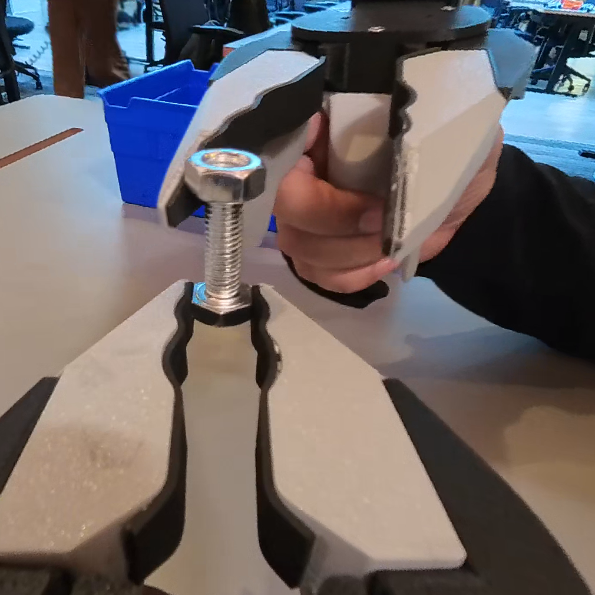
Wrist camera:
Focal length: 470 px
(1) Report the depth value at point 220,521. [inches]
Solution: 8.0 in
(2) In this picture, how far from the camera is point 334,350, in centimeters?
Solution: 10.5 cm
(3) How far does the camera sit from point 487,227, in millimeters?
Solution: 273 mm
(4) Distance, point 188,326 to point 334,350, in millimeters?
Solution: 44 mm
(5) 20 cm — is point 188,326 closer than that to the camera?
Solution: Yes
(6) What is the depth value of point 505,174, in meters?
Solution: 0.273 m
